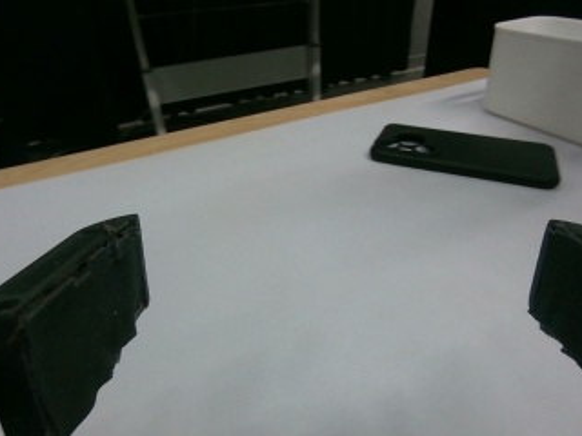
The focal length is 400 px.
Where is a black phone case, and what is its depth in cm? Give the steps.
Position in the image: (499, 158)
Opposite edges: (377, 139), (556, 168)
Apparent size = sqrt((556 - 377)^2 + (168 - 139)^2) = 181 px
Physical size ≈ 15.9 cm
Distance = focal length * physical size / apparent size = 400 * 15.9 / 181 = 35.1 cm
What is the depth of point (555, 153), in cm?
36.4
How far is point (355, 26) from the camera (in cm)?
235.5
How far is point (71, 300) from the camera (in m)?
0.061
